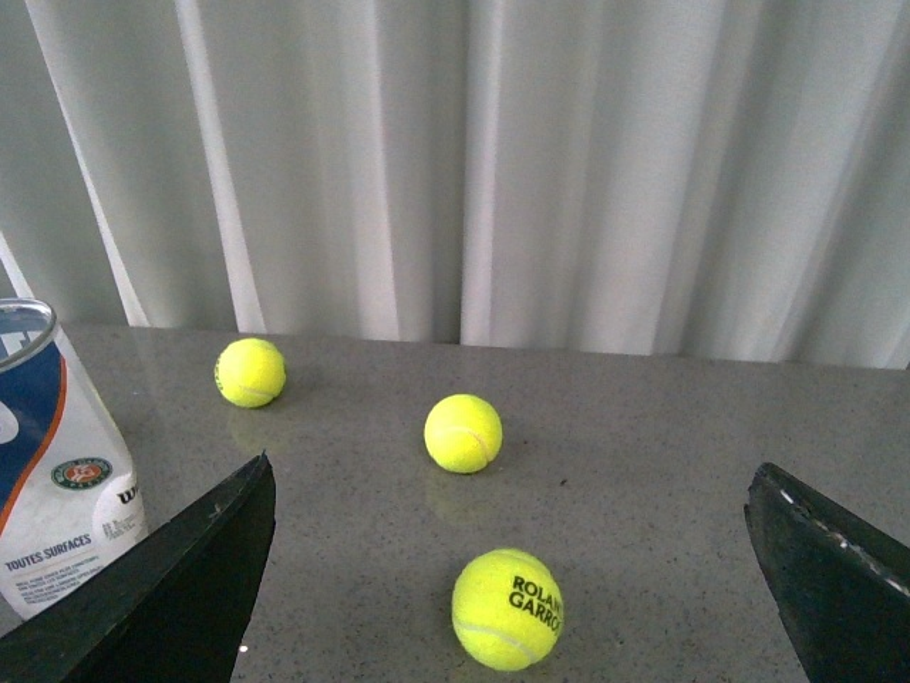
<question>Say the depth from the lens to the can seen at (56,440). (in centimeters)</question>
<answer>26.6</answer>
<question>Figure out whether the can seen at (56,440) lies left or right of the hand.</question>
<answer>left</answer>
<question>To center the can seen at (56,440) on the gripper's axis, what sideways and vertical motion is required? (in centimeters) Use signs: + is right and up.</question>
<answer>(-19.8, -10.1)</answer>
